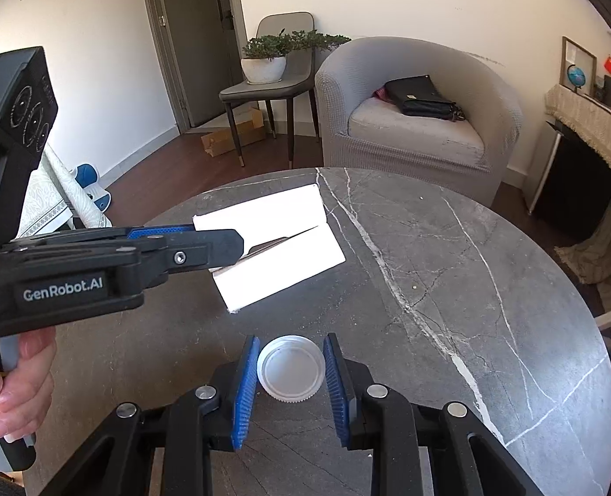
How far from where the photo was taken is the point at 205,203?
0.248m

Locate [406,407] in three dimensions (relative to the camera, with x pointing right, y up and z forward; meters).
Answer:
(0.030, -0.045, 0.064)

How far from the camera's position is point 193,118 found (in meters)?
2.045

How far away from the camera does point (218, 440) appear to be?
57mm

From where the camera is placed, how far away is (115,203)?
1334mm

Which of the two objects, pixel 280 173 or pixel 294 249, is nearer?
pixel 294 249

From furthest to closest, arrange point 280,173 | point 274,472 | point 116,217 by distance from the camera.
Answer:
1. point 116,217
2. point 280,173
3. point 274,472

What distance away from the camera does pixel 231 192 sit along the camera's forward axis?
0.840 ft

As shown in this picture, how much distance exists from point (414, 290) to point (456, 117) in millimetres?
1017

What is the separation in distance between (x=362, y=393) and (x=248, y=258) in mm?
97

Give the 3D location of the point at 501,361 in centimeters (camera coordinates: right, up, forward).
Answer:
(12.1, -6.5, 12.0)

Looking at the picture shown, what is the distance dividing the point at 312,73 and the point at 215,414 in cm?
145.8

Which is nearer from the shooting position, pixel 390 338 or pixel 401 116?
pixel 390 338

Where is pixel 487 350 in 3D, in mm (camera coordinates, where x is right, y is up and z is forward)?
(112, -59, 127)

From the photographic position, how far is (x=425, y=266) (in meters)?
0.176

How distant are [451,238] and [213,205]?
21.3cm

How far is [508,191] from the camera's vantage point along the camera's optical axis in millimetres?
1155

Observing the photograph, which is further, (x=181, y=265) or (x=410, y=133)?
(x=410, y=133)

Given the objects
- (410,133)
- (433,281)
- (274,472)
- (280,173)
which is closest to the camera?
(274,472)

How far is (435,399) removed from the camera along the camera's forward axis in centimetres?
11.3

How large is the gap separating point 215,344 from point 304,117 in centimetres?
165.5

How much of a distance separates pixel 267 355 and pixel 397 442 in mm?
77

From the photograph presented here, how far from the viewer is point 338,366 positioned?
0.289ft
